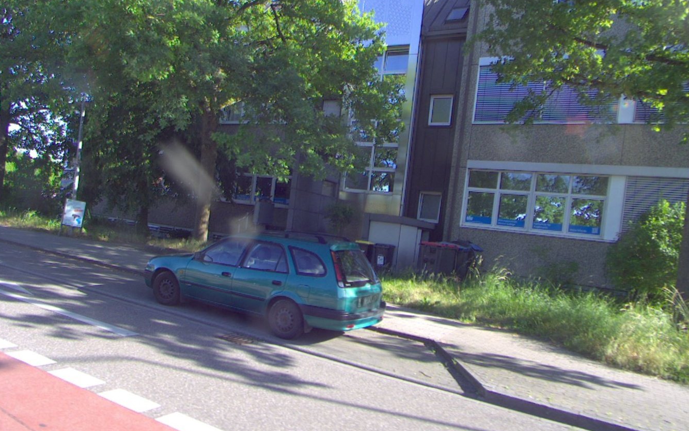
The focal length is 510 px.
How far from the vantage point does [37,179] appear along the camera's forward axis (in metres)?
22.6

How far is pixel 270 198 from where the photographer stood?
78.9 ft

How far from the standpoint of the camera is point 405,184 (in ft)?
69.2

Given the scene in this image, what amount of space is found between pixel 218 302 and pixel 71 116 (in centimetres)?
1343

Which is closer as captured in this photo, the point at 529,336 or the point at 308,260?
the point at 308,260

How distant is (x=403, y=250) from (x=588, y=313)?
8.68 metres

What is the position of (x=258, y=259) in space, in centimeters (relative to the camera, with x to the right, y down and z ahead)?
(-134, 66, 780)

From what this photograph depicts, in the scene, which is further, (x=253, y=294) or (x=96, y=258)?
(x=96, y=258)

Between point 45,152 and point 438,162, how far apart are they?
68.0ft

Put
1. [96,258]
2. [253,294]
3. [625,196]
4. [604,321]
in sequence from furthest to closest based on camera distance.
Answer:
1. [625,196]
2. [96,258]
3. [604,321]
4. [253,294]

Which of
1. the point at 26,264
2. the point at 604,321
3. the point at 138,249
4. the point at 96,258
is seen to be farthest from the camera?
the point at 138,249

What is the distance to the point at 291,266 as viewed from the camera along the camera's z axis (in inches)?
288

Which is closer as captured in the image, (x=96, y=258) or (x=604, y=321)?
(x=604, y=321)

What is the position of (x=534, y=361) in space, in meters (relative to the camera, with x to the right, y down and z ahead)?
(2.74, 2.04, 7.56)

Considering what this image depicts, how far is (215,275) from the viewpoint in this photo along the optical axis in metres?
7.82

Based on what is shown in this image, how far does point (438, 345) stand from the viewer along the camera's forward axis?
7857 mm

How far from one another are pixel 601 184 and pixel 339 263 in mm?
16319

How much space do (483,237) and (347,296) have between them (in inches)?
525

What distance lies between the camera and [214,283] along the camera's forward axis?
7805 millimetres

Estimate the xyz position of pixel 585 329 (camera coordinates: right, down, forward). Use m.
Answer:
(4.13, 1.90, 9.06)

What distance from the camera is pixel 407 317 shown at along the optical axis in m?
9.78

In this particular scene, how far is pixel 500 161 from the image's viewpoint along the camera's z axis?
1930 centimetres

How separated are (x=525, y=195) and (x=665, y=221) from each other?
22.7 ft
